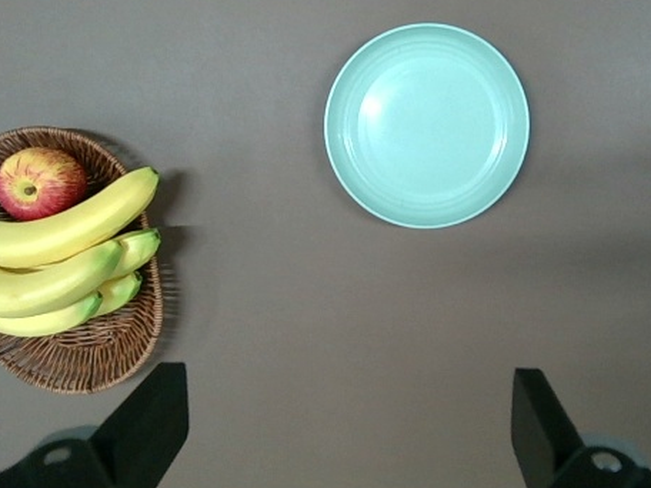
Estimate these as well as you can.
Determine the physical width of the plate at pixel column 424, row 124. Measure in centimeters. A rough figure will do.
About 20 cm across.
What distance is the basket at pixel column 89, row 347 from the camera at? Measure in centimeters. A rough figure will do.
59 cm.
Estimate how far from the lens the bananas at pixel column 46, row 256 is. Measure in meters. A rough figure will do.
Depth: 0.50 m.
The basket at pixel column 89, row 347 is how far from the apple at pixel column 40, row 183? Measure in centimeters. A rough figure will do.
Looks like 20 cm.
